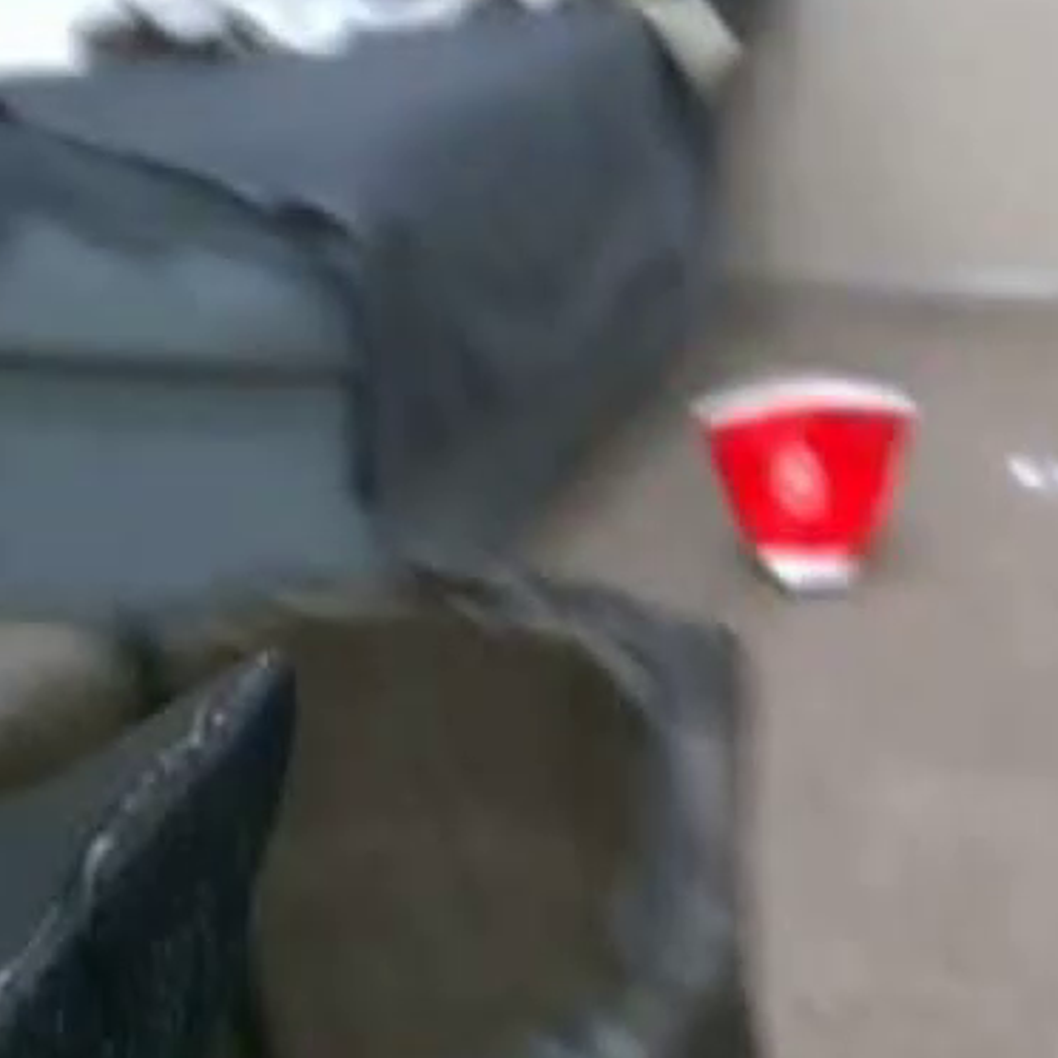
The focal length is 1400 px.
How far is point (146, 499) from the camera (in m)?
0.994
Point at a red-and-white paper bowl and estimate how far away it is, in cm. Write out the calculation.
Position in the image: (811, 445)
Endpoints: (723, 484), (897, 484)
Apparent span = 897 - 723 = 174 px
Actual span ≈ 12.6 cm
Depth = focal length · actual span / apparent span = 1400 · 12.6 / 174 = 101.4 cm
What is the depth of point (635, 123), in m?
1.191
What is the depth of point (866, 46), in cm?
145.9
